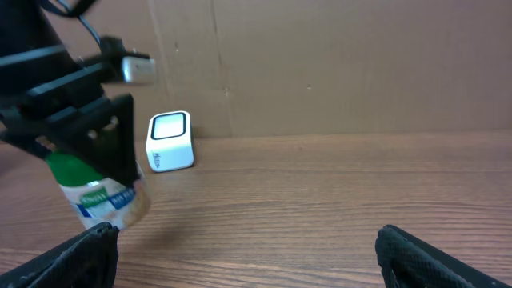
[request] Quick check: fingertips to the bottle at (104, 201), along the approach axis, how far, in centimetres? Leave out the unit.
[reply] 10.9
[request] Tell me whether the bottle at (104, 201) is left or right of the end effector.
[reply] left
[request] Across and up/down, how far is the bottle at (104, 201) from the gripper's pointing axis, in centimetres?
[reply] 13.0 to the left / 6.7 down
